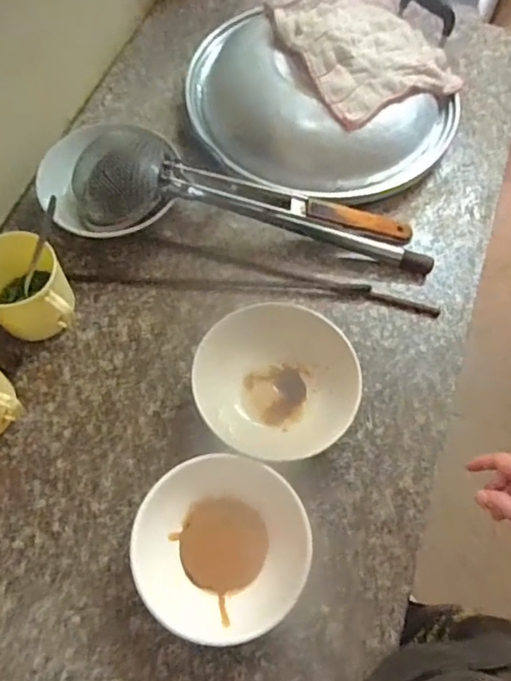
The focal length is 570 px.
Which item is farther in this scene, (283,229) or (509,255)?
(509,255)

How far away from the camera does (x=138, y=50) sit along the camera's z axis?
0.995 metres

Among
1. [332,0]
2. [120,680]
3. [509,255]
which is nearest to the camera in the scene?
[120,680]

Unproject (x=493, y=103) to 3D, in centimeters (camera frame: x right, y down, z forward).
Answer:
(37.6, -37.4, 91.2)

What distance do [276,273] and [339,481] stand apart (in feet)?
0.936

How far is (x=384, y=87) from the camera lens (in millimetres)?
787

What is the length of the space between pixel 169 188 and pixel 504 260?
4.162ft

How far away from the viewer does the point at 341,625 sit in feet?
1.909

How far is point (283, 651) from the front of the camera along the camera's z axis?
0.568 metres

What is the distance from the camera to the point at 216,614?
1.827ft

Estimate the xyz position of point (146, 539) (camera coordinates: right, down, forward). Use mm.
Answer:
(-110, 201, 574)

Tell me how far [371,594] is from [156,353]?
0.369 m

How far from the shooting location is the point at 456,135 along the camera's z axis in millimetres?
881

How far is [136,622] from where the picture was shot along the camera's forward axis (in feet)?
1.903

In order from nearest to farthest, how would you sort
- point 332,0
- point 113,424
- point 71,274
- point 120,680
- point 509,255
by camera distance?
point 120,680, point 113,424, point 71,274, point 332,0, point 509,255

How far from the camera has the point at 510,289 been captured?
1.679m

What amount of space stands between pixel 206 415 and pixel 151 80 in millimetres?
610

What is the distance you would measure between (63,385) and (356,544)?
388 millimetres

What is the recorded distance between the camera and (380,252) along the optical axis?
0.764 meters

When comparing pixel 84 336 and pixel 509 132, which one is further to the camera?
pixel 509 132

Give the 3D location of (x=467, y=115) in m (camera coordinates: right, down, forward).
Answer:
(0.329, -0.349, 0.894)

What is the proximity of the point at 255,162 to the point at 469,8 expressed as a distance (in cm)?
132.2

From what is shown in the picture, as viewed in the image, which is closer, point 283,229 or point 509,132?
point 283,229
